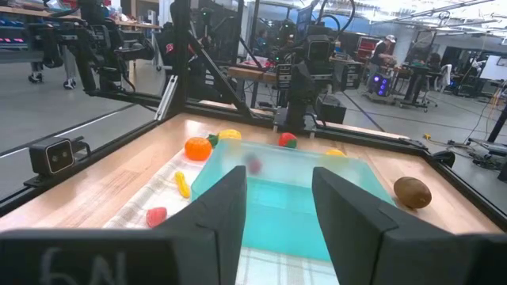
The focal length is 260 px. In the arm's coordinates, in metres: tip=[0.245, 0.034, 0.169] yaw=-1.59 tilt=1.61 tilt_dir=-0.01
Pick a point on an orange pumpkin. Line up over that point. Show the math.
Orange pumpkin: at (198, 146)
Spot straight below the gripper: below the image
Gap right in the image ≈ -0.098 m
Gap up in the image ≈ 0.369 m
Image right, in the arm's axes = (cos(yaw), sin(yaw)) = (cos(-1.59), sin(-1.59)) = (-0.019, -1.000)
Image up, in the arm's axes = (-sin(yaw), cos(yaw)) = (1.000, -0.019)
Move = gap right · image right + gap up · image up = -0.098 · (-0.019, -1.000) + 0.369 · (1.000, -0.019) = (0.371, 0.091) m
Goal = tip + move = (0.245, 0.034) + (0.371, 0.091) = (0.616, 0.125) m
Distance to move = √(0.371² + 0.091²) = 0.382 m
Lined up already (within 0.02 m)? 0.382 ≥ 0.02, so no
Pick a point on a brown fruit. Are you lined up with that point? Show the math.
Brown fruit: at (413, 192)
Spot straight below the gripper: below the image
Gap right in the image ≈ 0.289 m
Gap up in the image ≈ 0.296 m
Image right, in the arm's axes = (cos(yaw), sin(yaw)) = (cos(-1.59), sin(-1.59)) = (-0.019, -1.000)
Image up, in the arm's axes = (-sin(yaw), cos(yaw)) = (1.000, -0.019)
Move = gap right · image right + gap up · image up = 0.289 · (-0.019, -1.000) + 0.296 · (1.000, -0.019) = (0.291, -0.295) m
Goal = tip + move = (0.245, 0.034) + (0.291, -0.295) = (0.536, -0.261) m
Distance to move = √(0.291² + (-0.295)²) = 0.414 m
Lined up (within 0.02 m)? 0.414 ≥ 0.02, so no
